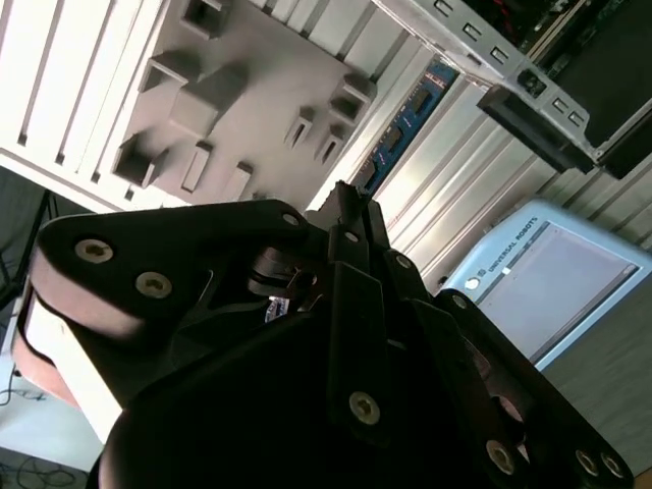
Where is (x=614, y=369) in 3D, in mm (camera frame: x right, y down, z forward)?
(1386, 612, 1905)

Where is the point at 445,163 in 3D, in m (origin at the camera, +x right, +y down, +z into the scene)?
(0.134, -0.086, 0.446)

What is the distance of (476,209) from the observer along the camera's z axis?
0.47 metres

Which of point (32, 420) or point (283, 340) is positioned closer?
point (283, 340)

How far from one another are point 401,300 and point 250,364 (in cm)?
5.1

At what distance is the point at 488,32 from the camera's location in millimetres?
228

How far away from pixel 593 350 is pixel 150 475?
88.21 inches

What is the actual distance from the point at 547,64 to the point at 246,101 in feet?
0.96

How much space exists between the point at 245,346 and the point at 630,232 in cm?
57.9

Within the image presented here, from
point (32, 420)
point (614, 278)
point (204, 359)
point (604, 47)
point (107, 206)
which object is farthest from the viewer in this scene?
point (32, 420)

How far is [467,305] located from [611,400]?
8.204 feet

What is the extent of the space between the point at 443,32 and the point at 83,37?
0.34 m

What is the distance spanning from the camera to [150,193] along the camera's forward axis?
462 millimetres

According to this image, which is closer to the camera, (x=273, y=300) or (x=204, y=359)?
(x=204, y=359)

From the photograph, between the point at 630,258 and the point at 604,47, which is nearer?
the point at 604,47

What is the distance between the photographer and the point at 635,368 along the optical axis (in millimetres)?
1902

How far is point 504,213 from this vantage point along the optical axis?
0.47 metres

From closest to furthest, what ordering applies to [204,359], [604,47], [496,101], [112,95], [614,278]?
[204,359]
[496,101]
[604,47]
[112,95]
[614,278]

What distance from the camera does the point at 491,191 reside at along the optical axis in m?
0.46

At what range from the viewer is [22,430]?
1789 mm

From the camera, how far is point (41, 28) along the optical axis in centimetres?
37.4

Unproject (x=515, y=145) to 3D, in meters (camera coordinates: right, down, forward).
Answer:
(0.207, -0.104, 0.435)

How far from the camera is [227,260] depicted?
0.330ft
